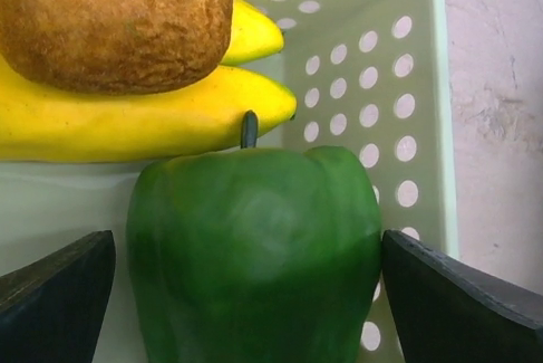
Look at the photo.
how far to the green pepper from the fingertips
Reply in plain English.
3.1cm in a straight line.

